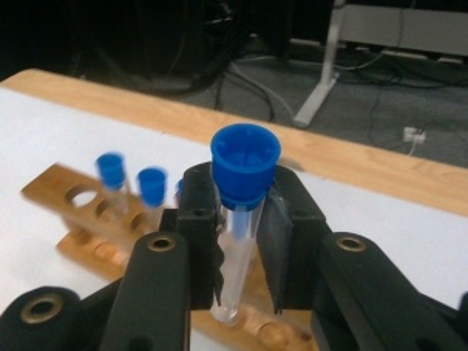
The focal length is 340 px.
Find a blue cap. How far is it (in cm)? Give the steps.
Position in the image: (246, 147)
Endpoints: (246, 124), (246, 207)
Apparent size = 207 - 124 = 83 px
Actual size ≈ 2.0 cm
Distance from the camera = focal length * actual size / apparent size = 340 * 2.0 / 83 = 8.2 cm
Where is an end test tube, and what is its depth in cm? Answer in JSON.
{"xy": [108, 163], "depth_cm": 19.7}
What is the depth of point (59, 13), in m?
1.455
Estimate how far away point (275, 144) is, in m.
0.071
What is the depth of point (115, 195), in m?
0.209
